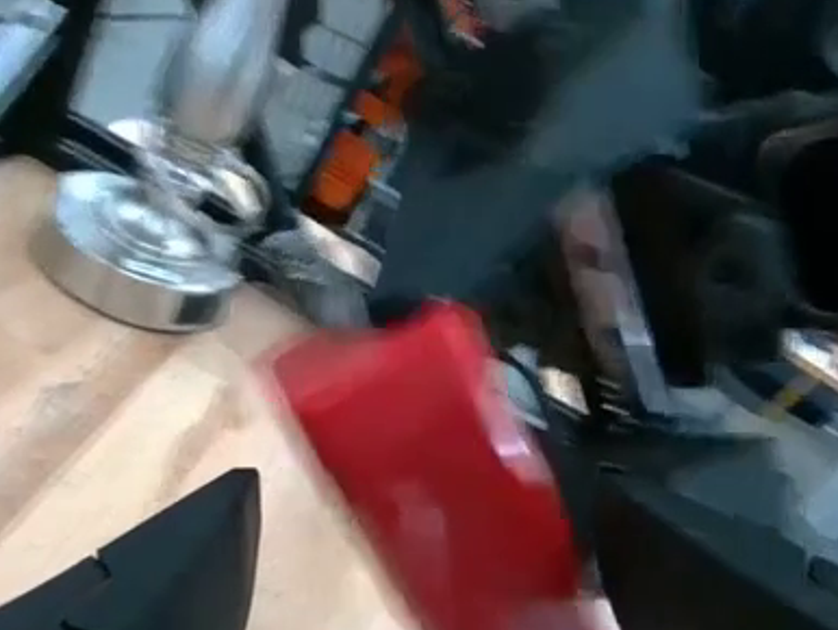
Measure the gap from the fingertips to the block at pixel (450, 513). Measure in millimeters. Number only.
19
